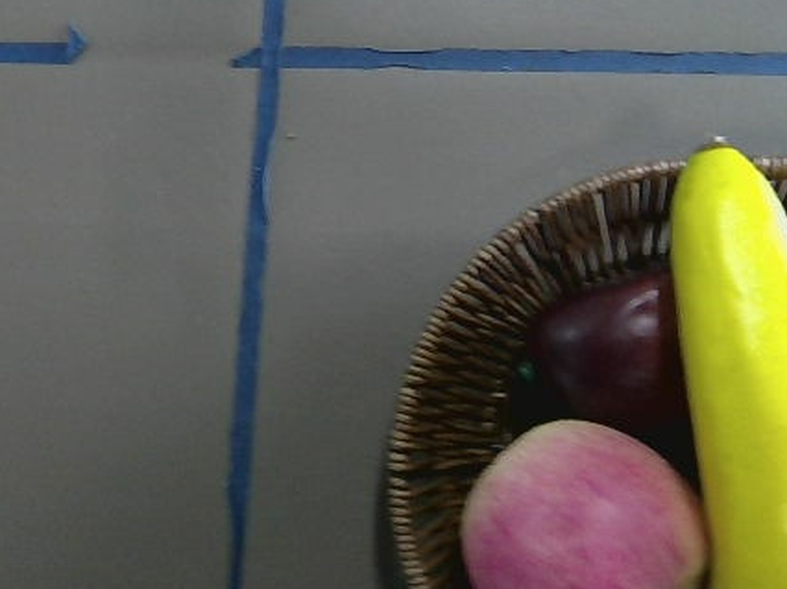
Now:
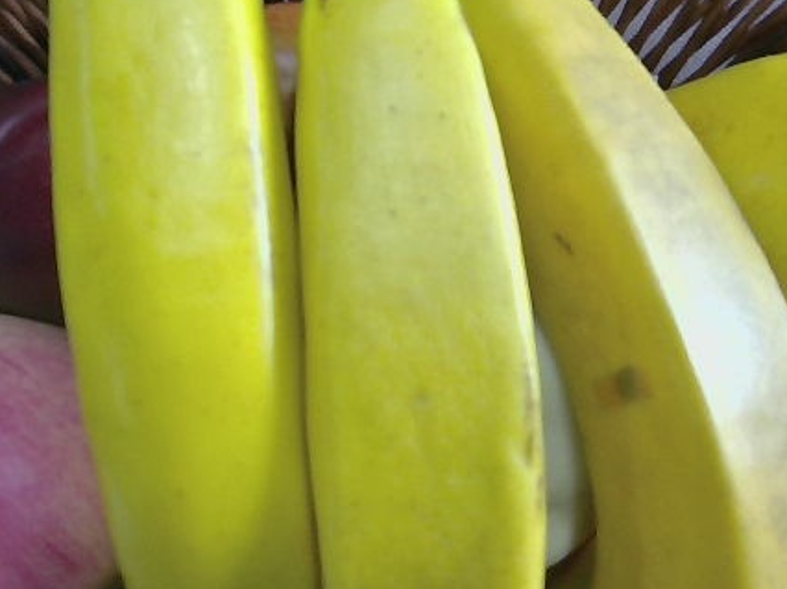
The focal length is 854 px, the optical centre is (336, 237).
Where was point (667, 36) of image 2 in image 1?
out of view
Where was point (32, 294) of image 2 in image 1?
[613, 407]
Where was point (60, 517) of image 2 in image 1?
[675, 529]
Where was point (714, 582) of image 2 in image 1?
out of view
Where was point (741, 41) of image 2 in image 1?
out of view
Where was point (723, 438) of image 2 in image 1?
out of view
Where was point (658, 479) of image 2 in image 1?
out of view
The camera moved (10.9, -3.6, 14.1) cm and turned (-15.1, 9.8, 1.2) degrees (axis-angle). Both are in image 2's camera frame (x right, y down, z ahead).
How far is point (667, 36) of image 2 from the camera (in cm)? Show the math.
Same point in image 1: out of view, so can't triangulate
Depth ≈ 21.7 cm
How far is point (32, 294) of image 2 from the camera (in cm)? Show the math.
Same point in image 1: (613, 407)
Lens distortion: small
With the camera's turn undone = (613, 407) rotated by (15.1, -9.8, -1.2) degrees = (456, 173)
Shift in x = 456 − 32 = 424 px
Pixels from centre = 456 − 336 = 120 px
Depth = (focal length × move right − pixels from centre × move ahead) ÷ shift = (854 × 10.9 − 120 × 14.1) ÷ 424 = (9308.6 − 1692) ÷ 424 = 7616.6 ÷ 424 = 18.0 cm
